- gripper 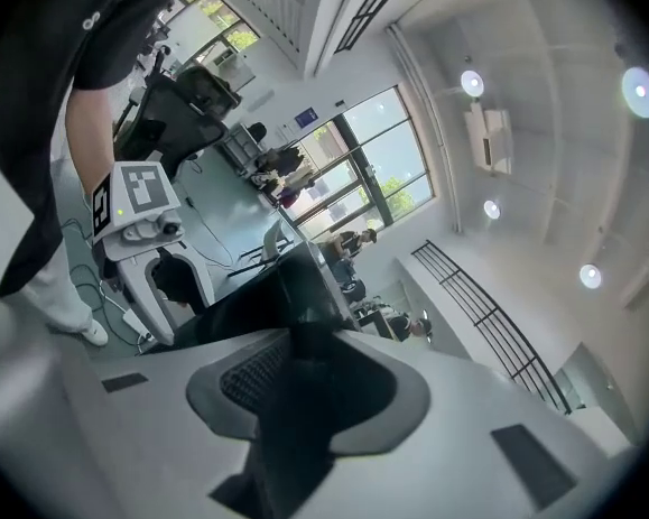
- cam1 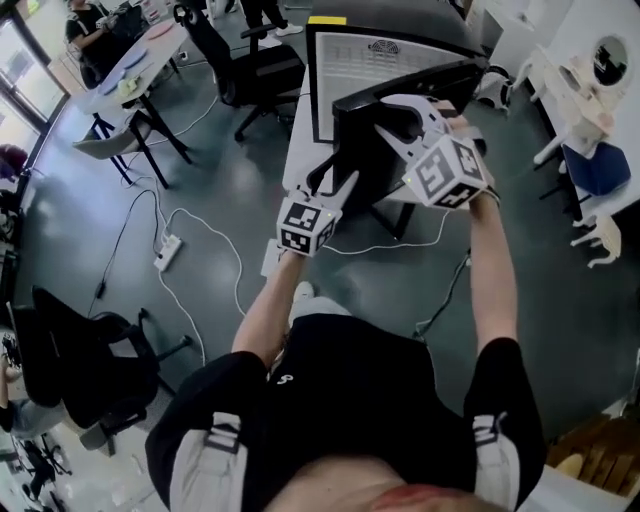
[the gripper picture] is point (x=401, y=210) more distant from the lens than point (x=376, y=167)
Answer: yes
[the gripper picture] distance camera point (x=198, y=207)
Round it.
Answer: It's roughly 1.7m from the lens.
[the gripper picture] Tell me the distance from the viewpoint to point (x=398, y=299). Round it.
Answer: Maybe 6.6m.
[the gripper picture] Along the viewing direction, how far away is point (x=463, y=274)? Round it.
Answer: Approximately 4.2m.
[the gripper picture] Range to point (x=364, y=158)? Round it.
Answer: Somewhere near 4.0m.
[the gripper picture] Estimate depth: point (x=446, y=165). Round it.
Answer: That's 3.9m.
